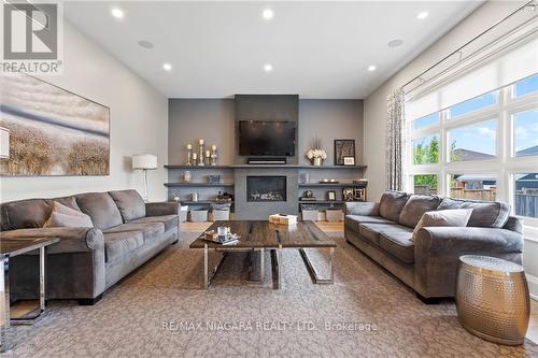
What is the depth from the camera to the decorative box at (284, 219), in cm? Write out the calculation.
Edge pixels: (268, 218), (297, 220)
Physical span across the view ≈ 38.9 cm
Span in pixels = √((297 - 268)² + (220 - 218)²) = 29 px
Focal length ≈ 250 px
Depth = focal length × physical span / span in pixels = 250 × 38.9 / 29 = 335.3 cm
